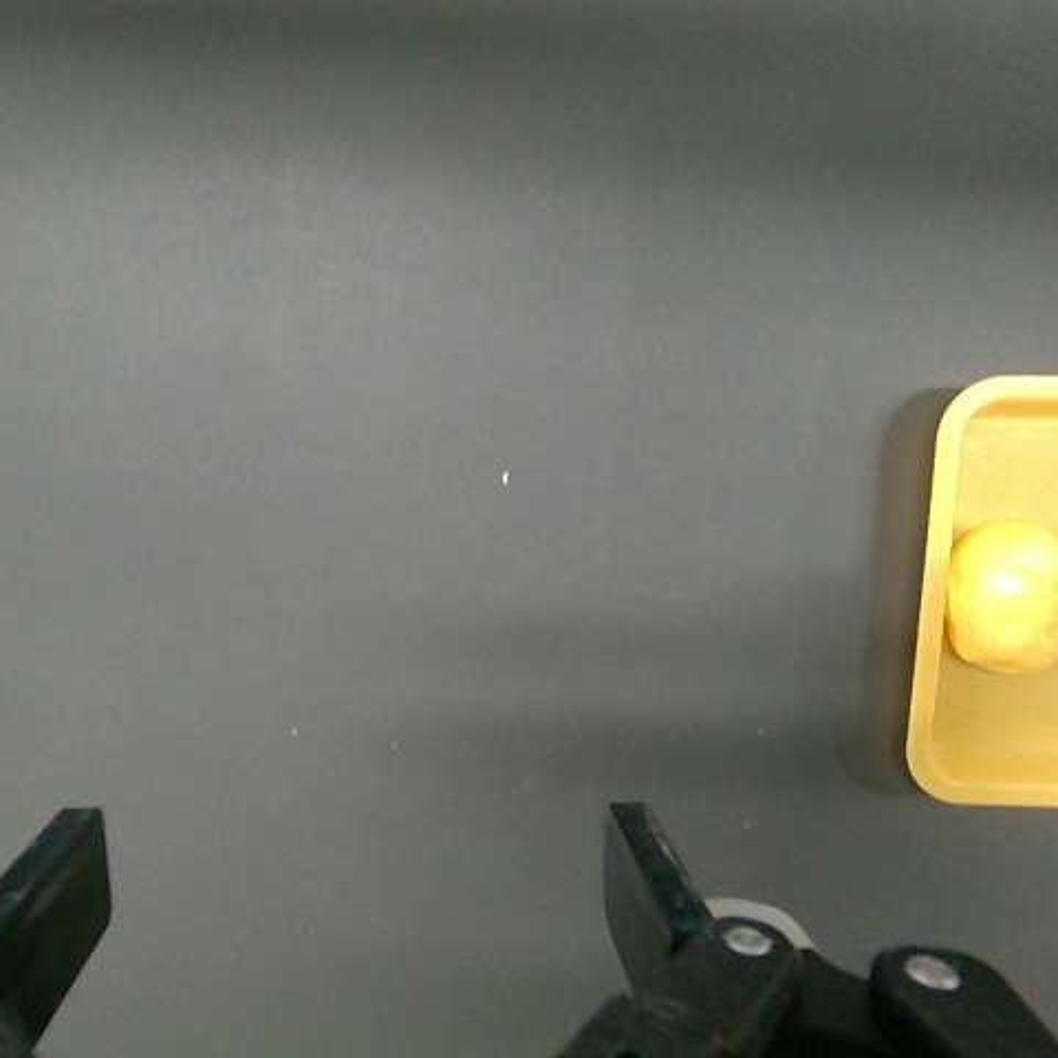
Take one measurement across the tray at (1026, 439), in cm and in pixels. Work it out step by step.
Physical size ≈ 26.3 cm
Edges: (1008, 378), (1008, 803)
Apparent size = 803 - 378 = 425 px
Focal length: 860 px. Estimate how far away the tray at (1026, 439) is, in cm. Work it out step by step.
Depth = focal length × physical size / apparent size = 860 × 26.3 / 425 = 53.2 cm
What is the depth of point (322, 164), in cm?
52.1
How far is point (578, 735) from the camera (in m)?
0.565
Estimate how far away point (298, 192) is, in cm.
52.4
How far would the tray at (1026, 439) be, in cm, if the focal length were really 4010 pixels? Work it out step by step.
Depth = focal length × physical size / apparent size = 4010 × 26.3 / 425 = 248.1 cm
